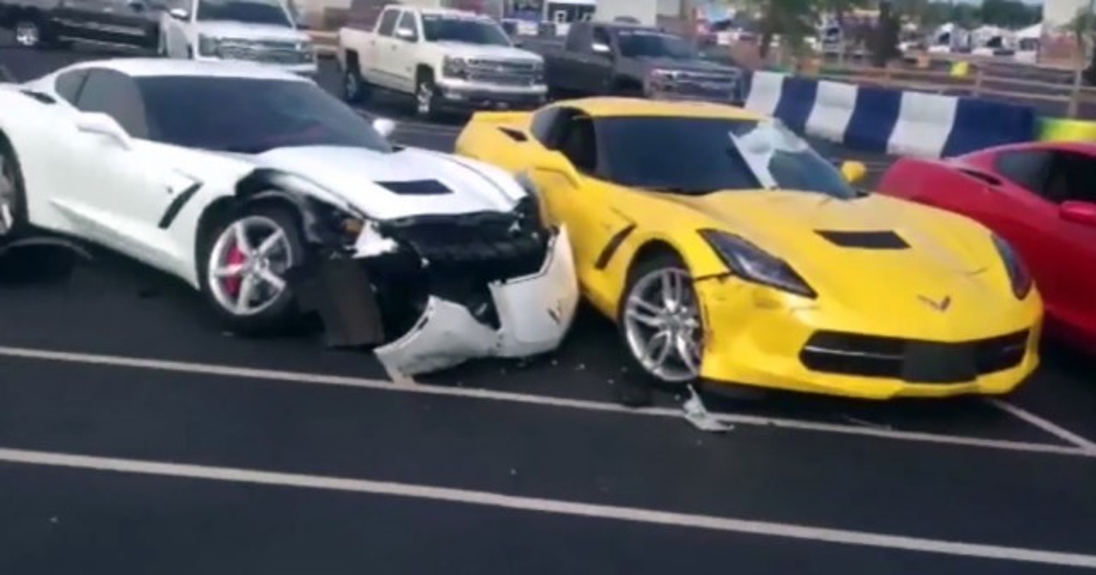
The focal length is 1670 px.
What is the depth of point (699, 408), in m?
7.623
